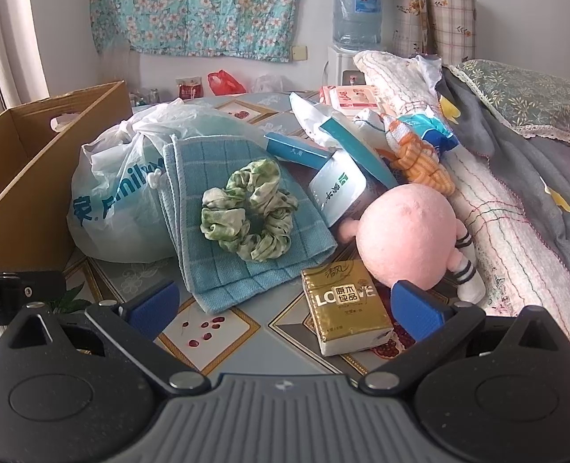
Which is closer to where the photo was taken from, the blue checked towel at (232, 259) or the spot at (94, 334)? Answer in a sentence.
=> Weighing the blue checked towel at (232, 259) against the spot at (94, 334) for camera distance, the nearer is the spot at (94, 334).
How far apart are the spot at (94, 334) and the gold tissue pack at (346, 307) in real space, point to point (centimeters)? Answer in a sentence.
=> distance from the spot at (94, 334) to the gold tissue pack at (346, 307) is roughly 20.6 cm
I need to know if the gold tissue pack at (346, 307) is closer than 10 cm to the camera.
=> No.
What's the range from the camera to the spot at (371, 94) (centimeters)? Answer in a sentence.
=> The distance from the camera to the spot at (371, 94) is 53.6 cm.
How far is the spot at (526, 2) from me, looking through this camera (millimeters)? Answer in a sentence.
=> The spot at (526, 2) is at a depth of 1438 mm.
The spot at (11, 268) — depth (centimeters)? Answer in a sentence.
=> Seen from the camera, the spot at (11, 268) lies at a depth of 23.1 cm.
